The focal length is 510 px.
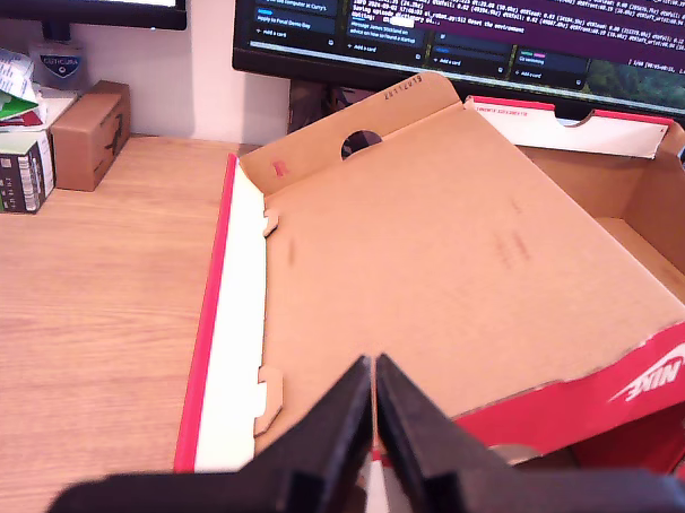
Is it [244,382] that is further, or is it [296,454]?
[244,382]

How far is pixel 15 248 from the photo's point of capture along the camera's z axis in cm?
36.0

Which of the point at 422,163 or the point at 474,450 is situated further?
the point at 422,163

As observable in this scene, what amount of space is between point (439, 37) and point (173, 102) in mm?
291

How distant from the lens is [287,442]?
0.289ft

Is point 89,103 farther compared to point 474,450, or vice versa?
point 89,103

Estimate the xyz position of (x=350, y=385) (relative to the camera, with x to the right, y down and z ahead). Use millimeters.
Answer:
(2, 28, 110)

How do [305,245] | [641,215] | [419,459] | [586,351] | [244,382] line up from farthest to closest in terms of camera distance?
[641,215]
[305,245]
[244,382]
[586,351]
[419,459]

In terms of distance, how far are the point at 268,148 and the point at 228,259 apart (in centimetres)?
17.6

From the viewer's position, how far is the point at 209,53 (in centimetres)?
54.3

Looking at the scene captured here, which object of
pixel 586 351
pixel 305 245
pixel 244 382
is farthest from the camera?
pixel 305 245

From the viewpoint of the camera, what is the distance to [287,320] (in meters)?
0.314

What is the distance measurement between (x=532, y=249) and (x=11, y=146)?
0.365m

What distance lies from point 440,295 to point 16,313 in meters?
0.245

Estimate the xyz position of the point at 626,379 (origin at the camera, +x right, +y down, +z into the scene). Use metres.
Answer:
(0.111, 0.048, 0.196)

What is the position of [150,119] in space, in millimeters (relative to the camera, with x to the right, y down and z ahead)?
(-208, -150, 570)

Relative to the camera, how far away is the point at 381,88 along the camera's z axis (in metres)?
0.469

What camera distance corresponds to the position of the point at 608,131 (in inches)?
18.87

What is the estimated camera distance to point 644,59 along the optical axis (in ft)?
1.573

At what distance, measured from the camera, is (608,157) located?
0.494 metres

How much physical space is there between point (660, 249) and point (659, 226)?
0.022 meters

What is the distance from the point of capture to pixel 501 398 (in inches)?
7.69

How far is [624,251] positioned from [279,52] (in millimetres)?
332
